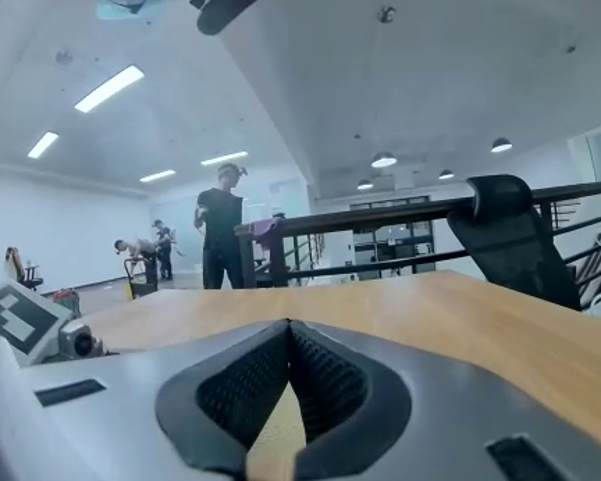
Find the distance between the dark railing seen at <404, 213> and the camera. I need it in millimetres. 788 mm
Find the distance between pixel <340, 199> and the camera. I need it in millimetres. 6595 mm
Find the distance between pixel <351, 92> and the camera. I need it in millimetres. 3193 mm
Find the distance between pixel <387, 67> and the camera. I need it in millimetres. 2545 mm
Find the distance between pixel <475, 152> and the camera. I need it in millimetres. 4521 mm
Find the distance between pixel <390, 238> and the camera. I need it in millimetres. 6886 mm
